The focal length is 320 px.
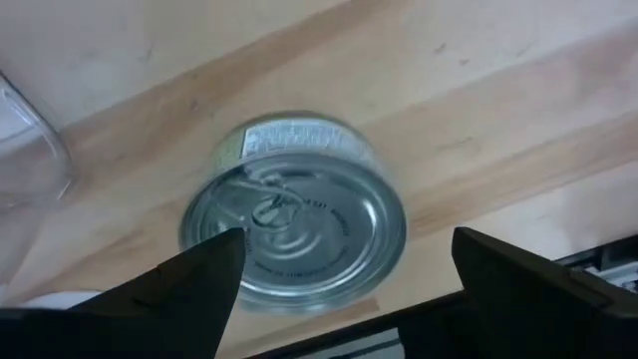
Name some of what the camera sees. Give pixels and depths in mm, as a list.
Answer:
- round silver tin can [294,210]: 121 mm

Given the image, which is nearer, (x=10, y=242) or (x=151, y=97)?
(x=151, y=97)

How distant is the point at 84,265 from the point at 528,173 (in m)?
0.23

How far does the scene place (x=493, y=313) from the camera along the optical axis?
0.09 metres

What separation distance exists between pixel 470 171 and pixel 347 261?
0.07m

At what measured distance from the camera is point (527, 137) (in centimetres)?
14.5

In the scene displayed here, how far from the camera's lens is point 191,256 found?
0.261 feet

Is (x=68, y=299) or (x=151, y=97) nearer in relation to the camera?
(x=151, y=97)

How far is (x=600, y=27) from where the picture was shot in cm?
11.9

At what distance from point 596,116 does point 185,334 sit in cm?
17.9

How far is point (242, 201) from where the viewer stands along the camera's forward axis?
11.7 centimetres

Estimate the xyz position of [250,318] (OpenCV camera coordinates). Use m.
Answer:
(-0.045, 0.086, 0.204)

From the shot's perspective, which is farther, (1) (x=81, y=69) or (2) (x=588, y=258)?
(2) (x=588, y=258)

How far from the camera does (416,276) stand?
7.75 inches

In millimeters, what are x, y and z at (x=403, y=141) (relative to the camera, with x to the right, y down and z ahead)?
(35, -18, 140)

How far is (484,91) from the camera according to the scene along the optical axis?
0.426 ft

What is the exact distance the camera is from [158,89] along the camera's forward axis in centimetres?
11.5

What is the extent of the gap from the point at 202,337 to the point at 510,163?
14.8cm
